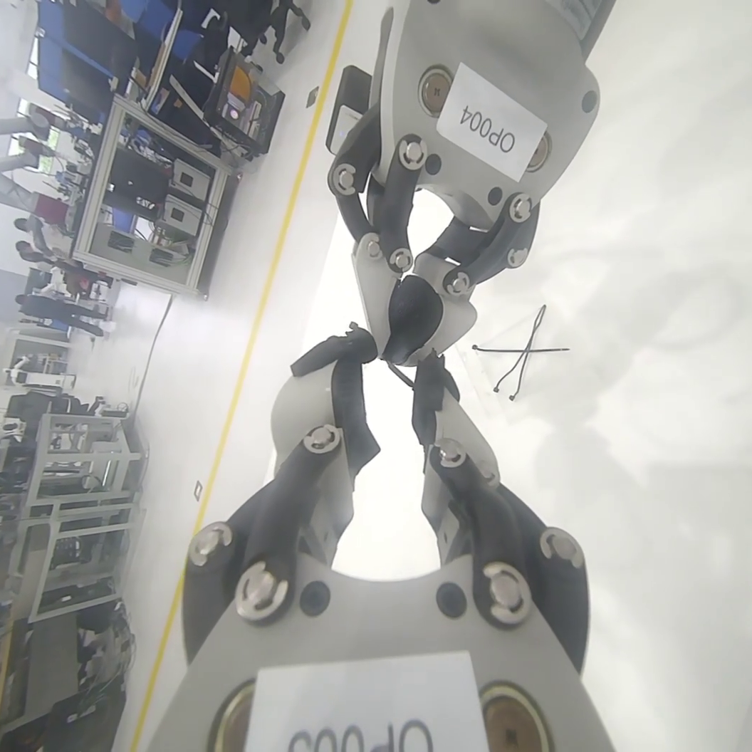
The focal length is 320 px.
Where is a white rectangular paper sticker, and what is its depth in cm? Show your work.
Position in the image: (491, 129)
Opposite edges: (447, 96), (535, 152)
Size in pixels = √((535 − 447)² + (152 − 96)²) = 104 px
Actual size ≈ 3.5 cm
Distance = focal length × actual size / size in pixels = 320 × 3.5 / 104 = 10.8 cm
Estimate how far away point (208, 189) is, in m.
2.780
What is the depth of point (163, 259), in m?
2.763
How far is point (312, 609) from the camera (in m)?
0.060
